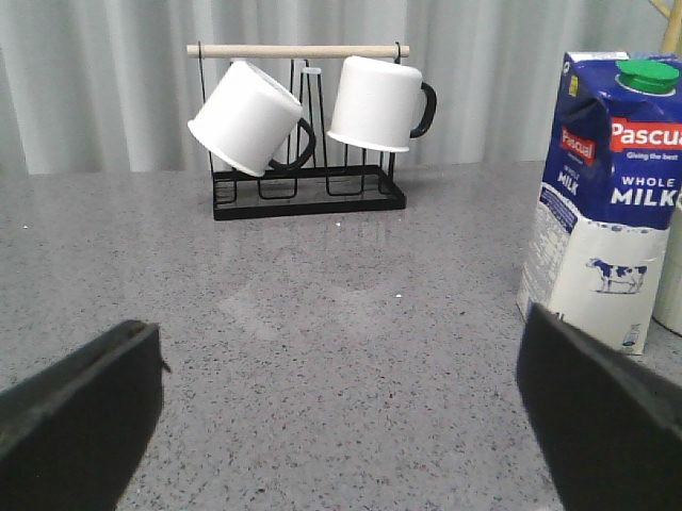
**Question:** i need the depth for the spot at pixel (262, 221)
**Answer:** 58.6 cm

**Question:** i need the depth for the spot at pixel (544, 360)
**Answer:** 10.4 cm

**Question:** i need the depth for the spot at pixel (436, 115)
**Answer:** 77.4 cm

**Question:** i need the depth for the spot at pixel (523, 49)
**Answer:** 74.9 cm

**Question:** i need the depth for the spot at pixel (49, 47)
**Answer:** 64.4 cm

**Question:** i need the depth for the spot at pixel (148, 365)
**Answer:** 10.3 cm

